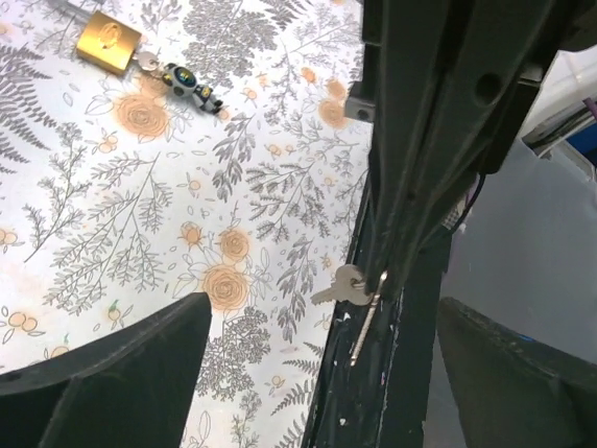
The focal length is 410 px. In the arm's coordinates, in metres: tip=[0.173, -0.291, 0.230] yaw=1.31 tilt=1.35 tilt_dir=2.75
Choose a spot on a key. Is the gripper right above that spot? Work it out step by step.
Key: pixel (347, 287)
Going straight down, the gripper lands at: (184, 375)
Gap right in the image ≈ 0.021 m
Gap up in the image ≈ 0.015 m
Image right, in the arm's axes = (cos(yaw), sin(yaw)) = (cos(1.31), sin(1.31)) = (0.258, 0.966)
Image up, in the arm's axes = (-sin(yaw), cos(yaw)) = (-0.966, 0.258)
Move = gap right · image right + gap up · image up = 0.021 · (0.258, 0.966) + 0.015 · (-0.966, 0.258) = (-0.009, 0.024) m
Target = tip + move = (0.173, -0.291) + (-0.009, 0.024) = (0.164, -0.267) m
Distance to move = √((-0.009)² + 0.024²) = 0.026 m
Lined up (within 0.02 m)? 0.026 ≥ 0.02, so no
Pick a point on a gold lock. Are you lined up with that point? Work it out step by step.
Gold lock: pixel (108, 42)
Going straight down, the gripper lands at: (184, 375)
Gap right in the image ≈ -0.114 m
Gap up in the image ≈ 0.267 m
Image right, in the arm's axes = (cos(yaw), sin(yaw)) = (cos(1.31), sin(1.31)) = (0.258, 0.966)
Image up, in the arm's axes = (-sin(yaw), cos(yaw)) = (-0.966, 0.258)
Move = gap right · image right + gap up · image up = -0.114 · (0.258, 0.966) + 0.267 · (-0.966, 0.258) = (-0.287, -0.041) m
Target = tip + move = (0.173, -0.291) + (-0.287, -0.041) = (-0.114, -0.332) m
Distance to move = √((-0.287)² + (-0.041)²) = 0.290 m
Lined up (within 0.02 m)? 0.290 ≥ 0.02, so no
